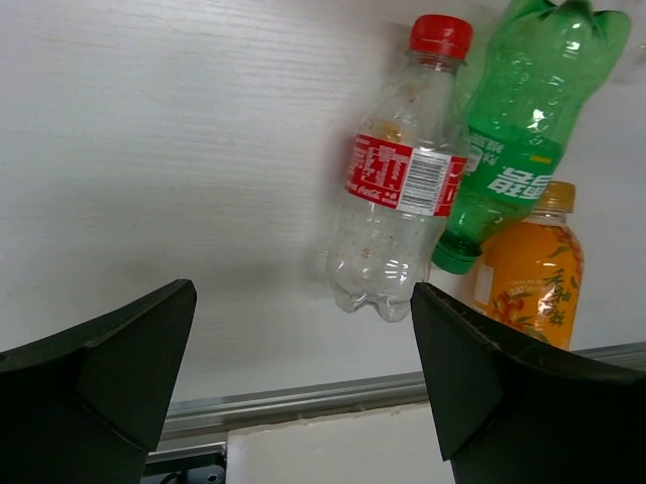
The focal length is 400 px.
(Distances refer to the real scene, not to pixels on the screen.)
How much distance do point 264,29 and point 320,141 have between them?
6.5 centimetres

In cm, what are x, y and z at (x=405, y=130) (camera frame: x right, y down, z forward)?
(4.3, -5.5, 18.7)

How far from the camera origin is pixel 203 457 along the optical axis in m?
0.293

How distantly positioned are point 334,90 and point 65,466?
20.3cm

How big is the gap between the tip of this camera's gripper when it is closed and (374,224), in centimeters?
7.2

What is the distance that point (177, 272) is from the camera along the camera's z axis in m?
0.236

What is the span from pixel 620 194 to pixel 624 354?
0.191 m

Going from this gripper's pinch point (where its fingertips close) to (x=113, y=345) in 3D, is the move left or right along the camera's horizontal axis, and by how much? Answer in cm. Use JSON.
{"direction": "left", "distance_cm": 4.2}

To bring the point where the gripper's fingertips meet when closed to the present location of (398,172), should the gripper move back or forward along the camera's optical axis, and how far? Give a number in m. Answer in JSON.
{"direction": "forward", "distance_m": 0.042}

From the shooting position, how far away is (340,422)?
317 mm

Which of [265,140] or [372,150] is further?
[265,140]

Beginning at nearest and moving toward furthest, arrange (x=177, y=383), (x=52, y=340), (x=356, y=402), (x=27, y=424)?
(x=27, y=424), (x=52, y=340), (x=177, y=383), (x=356, y=402)

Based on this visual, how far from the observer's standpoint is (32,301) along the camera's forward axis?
22.0cm

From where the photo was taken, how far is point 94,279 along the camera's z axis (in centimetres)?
22.4

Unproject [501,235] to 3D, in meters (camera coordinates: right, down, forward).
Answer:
(0.123, -0.007, 0.261)

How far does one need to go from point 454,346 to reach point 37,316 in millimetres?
229

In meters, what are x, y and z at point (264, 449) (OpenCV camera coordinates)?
(-0.039, 0.157, 0.304)

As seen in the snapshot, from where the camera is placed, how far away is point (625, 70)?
10.58 inches

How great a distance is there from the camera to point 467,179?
22.2 centimetres

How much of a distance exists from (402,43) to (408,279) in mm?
133

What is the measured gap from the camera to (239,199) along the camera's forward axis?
230 millimetres

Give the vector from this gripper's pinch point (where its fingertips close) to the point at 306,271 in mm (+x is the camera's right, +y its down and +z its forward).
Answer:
(-1, 0, 111)

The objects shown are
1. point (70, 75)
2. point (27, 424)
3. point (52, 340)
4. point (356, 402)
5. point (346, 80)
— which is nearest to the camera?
point (27, 424)

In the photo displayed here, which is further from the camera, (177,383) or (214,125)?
(177,383)

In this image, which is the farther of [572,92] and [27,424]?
[572,92]

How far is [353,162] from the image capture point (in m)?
0.210
